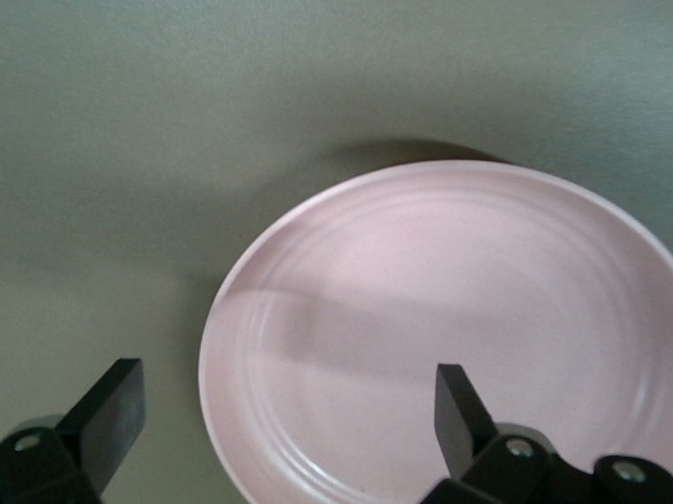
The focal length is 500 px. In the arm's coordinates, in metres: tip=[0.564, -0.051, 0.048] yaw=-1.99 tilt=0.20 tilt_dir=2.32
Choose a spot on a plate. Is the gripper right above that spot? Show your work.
Plate: at (458, 325)
Where the gripper would land: (306, 315)
Offset right in the image ≈ 0.065 m
Offset up in the image ≈ -0.003 m
Image right, in the arm's axes = (cos(yaw), sin(yaw)) = (cos(-1.99), sin(-1.99)) = (-0.407, -0.913)
Image up, in the arm's axes = (-sin(yaw), cos(yaw)) = (0.913, -0.407)
Move = offset right · image right + offset up · image up = 0.065 · (-0.407, -0.913) + (-0.003) · (0.913, -0.407) = (-0.029, -0.058) m
Goal = tip + move = (0.564, -0.051) + (-0.029, -0.058) = (0.535, -0.109) m
Distance to move = √((-0.029)² + (-0.058)²) = 0.065 m
Lined up (within 0.02 m)? 0.065 ≥ 0.02, so no
